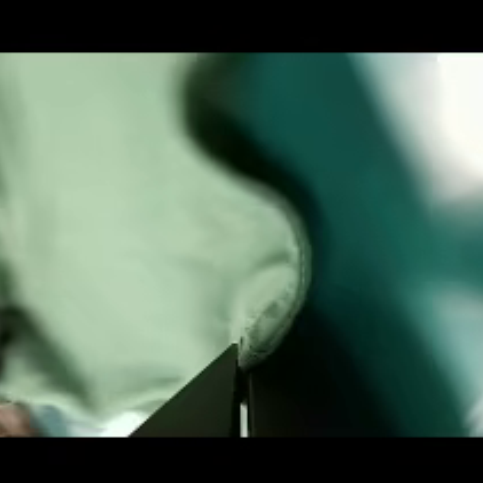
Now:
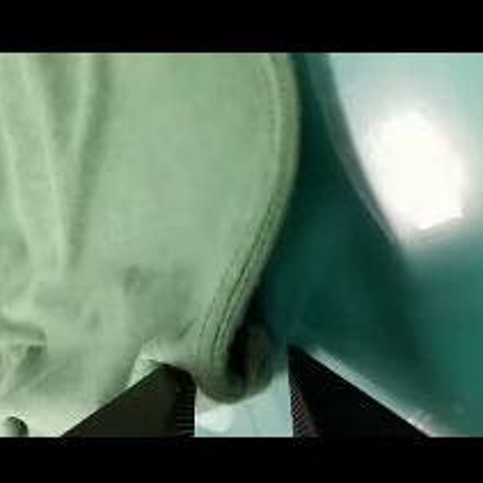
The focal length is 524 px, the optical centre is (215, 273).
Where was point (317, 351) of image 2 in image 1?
moved
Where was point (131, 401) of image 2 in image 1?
on the gripper
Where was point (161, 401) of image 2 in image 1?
on the gripper
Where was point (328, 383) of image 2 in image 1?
on the gripper
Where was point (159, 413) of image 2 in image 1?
on the gripper
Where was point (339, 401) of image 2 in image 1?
on the gripper
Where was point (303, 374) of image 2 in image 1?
on the gripper
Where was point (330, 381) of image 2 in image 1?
on the gripper
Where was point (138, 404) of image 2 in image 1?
on the gripper
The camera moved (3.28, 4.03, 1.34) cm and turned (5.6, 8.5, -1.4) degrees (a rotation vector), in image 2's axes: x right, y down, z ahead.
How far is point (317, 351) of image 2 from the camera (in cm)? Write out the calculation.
In image 1: it moved, so can't triangulate
Depth by eye: about 18.4 cm
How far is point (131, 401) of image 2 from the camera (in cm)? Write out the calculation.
In image 1: it moves with the camera, so can't triangulate
Depth by eye: about 14.6 cm
